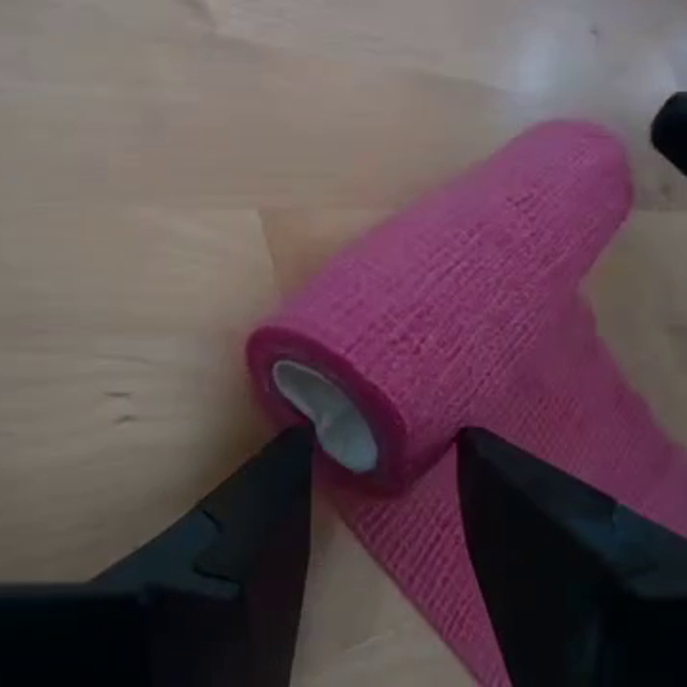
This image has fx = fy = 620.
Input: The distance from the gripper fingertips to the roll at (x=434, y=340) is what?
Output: 2.3 centimeters
